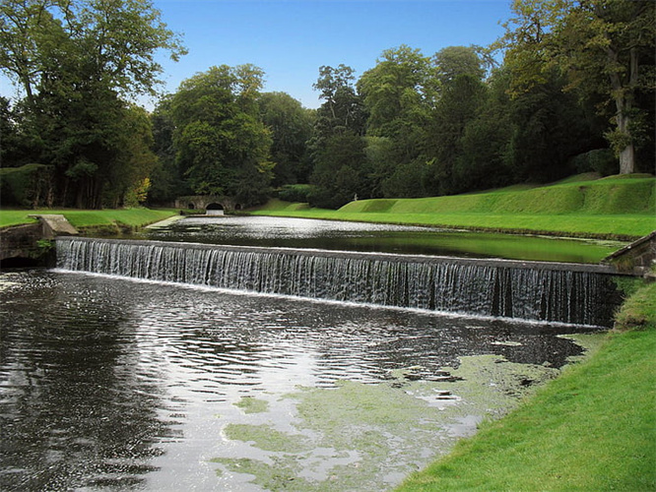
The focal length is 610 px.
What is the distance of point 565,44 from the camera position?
36125 millimetres

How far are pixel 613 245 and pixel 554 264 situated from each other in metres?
9.34

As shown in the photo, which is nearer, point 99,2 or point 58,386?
point 58,386

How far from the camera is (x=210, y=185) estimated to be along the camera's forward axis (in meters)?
78.5

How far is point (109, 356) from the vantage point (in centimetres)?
973

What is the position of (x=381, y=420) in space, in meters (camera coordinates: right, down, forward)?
(0.61, 2.00, 6.96)

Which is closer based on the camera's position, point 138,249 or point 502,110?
point 138,249

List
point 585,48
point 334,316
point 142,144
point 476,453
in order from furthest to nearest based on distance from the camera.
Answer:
point 142,144 > point 585,48 > point 334,316 > point 476,453

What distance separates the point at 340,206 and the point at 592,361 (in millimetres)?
60640

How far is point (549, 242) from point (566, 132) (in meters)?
24.1

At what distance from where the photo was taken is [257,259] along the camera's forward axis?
17.7 m

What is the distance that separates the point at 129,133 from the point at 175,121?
136 ft

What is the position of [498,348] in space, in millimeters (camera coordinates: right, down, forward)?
(2947, 1775, 10516)

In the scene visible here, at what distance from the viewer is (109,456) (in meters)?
6.00

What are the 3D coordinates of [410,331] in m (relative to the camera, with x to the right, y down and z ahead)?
(1.61, 1.67, 11.95)

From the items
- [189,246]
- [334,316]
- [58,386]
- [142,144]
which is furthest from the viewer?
[142,144]

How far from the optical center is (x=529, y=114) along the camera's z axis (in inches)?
1735

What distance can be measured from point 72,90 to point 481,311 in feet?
101

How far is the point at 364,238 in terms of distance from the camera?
88.7 feet

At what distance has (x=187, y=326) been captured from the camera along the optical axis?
12.3 metres

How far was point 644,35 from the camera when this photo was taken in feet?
108

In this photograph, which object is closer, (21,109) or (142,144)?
(21,109)

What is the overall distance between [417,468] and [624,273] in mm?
9001
